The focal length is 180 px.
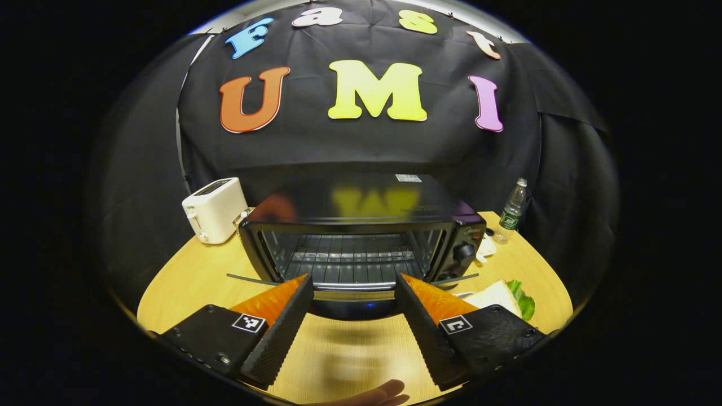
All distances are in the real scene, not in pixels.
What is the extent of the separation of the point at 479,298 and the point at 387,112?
2.087 ft

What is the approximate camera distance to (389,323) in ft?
0.775

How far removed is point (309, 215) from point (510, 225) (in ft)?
1.646

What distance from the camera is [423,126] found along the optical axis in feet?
1.815

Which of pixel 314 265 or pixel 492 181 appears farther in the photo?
pixel 492 181

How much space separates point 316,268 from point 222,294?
0.756ft

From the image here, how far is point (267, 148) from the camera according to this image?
55.2 centimetres

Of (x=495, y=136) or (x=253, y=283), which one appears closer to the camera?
(x=253, y=283)

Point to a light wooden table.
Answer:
(338, 355)

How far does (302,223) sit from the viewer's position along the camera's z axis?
19.4 centimetres

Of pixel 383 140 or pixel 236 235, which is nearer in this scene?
pixel 236 235

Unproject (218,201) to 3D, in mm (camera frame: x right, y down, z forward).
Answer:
(-392, -20, 389)

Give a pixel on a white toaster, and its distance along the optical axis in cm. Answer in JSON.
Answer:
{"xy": [215, 210], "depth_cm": 37.8}

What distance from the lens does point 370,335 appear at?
216 mm

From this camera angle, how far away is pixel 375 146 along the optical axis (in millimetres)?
578

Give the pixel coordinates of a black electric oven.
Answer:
(361, 236)

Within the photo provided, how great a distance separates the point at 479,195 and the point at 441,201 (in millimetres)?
575

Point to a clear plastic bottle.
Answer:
[512,211]

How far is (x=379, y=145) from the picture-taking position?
1.894 feet

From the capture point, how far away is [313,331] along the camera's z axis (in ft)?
0.724

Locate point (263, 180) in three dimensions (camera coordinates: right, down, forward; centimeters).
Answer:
(-35.5, -11.3, 59.9)
